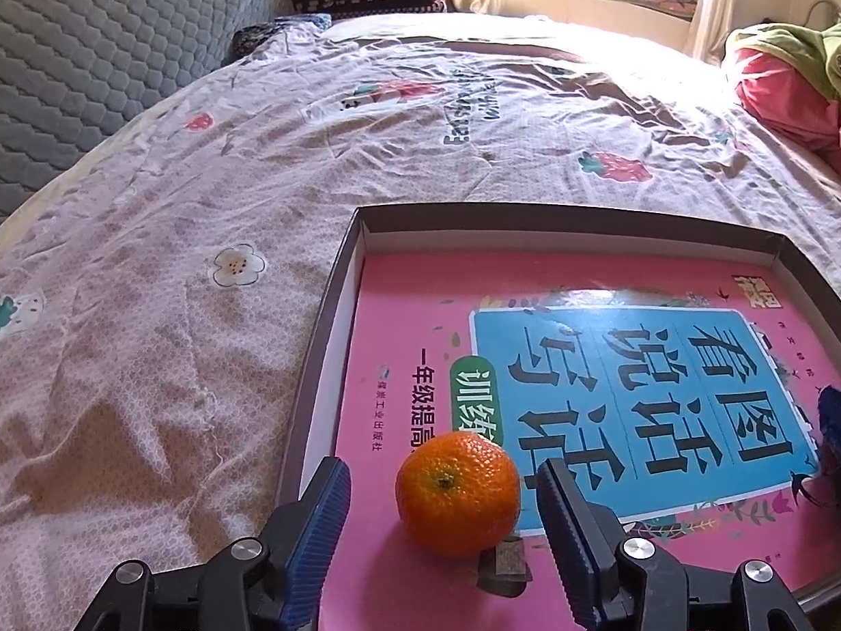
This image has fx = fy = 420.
the orange at pixel (459, 485) camera range - 11.7 cm
the orange at pixel (459, 485) physical width - 3.8 cm
